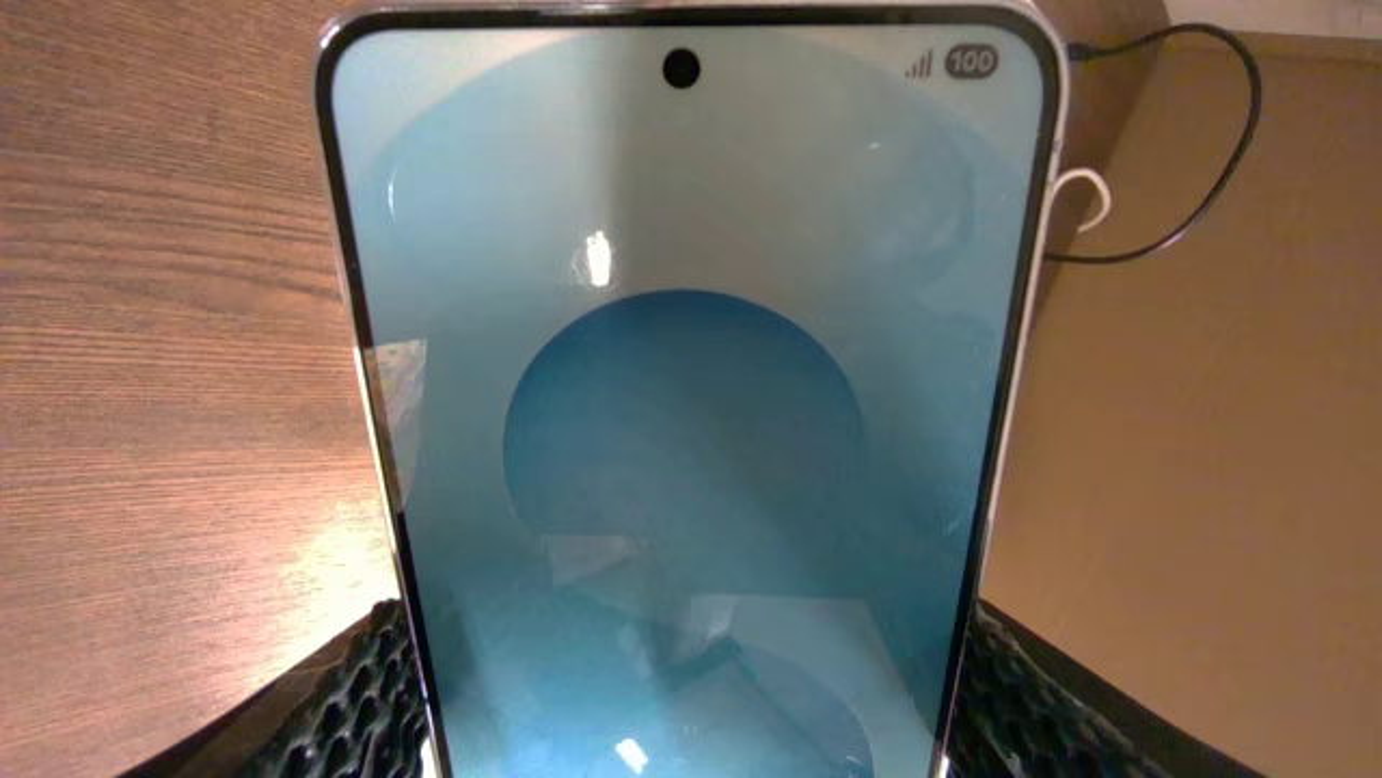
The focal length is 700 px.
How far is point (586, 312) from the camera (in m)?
0.074
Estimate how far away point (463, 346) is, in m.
0.076
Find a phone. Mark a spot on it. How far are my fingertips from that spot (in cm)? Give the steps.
Where the fingertips would meet: pixel (685, 638), depth ~ 9.5 cm
Phone: pixel (694, 206), depth ~ 7.1 cm
Ahead = object depth - fingertip depth = 7.1 - 9.5 = -2.4 cm
Right of the fingertips ~ 0.1 cm
Down from the fingertips ~ -5.2 cm
Distance = sqrt(ahead**2 + right**2 + down**2) = sqrt((-2.4)**2 + 0.1**2 + (-5.2)**2) = 5.7 cm
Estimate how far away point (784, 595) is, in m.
0.086
